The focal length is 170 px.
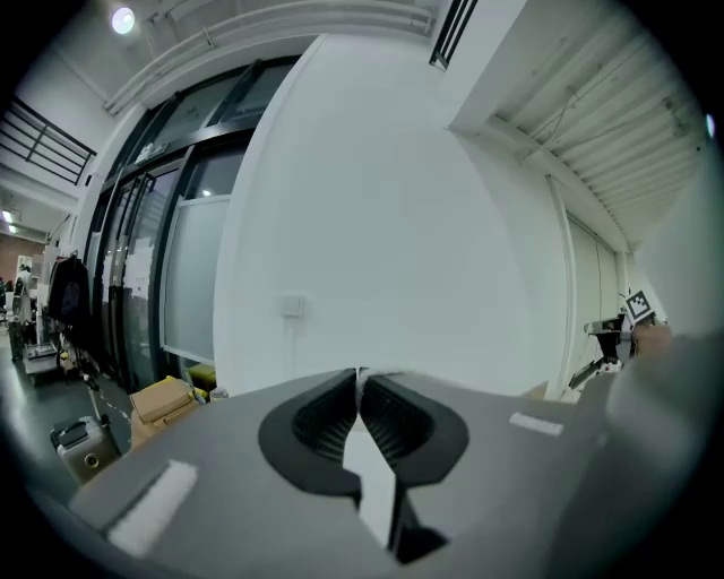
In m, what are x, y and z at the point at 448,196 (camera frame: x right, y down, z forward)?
(0.460, -0.455, 0.751)

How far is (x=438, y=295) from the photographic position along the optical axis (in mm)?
714

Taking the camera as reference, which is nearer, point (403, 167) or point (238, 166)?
point (403, 167)

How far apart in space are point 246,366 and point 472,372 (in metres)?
1.065

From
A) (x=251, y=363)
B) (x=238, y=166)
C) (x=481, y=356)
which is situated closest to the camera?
(x=251, y=363)

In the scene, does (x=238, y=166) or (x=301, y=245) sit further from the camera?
(x=238, y=166)

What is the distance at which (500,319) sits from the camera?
0.733m

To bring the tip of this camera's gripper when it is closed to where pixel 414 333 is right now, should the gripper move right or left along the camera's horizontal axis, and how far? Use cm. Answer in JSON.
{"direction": "right", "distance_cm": 23.4}

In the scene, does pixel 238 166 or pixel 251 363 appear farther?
pixel 238 166

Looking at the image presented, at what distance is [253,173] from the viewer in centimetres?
68.6

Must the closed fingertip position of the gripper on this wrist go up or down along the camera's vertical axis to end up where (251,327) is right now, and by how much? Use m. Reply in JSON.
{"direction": "down", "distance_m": 0.126}

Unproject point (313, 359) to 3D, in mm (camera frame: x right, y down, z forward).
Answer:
(-182, 305, 661)

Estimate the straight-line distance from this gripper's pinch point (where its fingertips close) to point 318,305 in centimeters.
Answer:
59.3

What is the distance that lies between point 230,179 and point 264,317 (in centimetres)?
122.1

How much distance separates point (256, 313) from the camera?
25.76 inches

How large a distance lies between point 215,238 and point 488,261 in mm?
1704

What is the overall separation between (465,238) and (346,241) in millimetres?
579

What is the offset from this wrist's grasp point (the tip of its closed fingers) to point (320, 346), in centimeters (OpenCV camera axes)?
(-16.1, 19.8, 55.7)

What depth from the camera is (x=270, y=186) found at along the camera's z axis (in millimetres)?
693

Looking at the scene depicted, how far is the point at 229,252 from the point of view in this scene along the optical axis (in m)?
0.647

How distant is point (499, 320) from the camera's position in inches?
28.82

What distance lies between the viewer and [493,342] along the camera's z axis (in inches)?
28.41

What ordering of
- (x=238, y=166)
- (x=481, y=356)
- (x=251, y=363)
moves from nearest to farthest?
1. (x=251, y=363)
2. (x=481, y=356)
3. (x=238, y=166)

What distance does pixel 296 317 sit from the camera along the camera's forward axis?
670 millimetres

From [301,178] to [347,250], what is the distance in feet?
1.394

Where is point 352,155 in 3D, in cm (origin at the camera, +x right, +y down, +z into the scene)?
(-2.8, -64.9, 72.9)

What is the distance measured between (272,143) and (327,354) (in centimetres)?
111.7
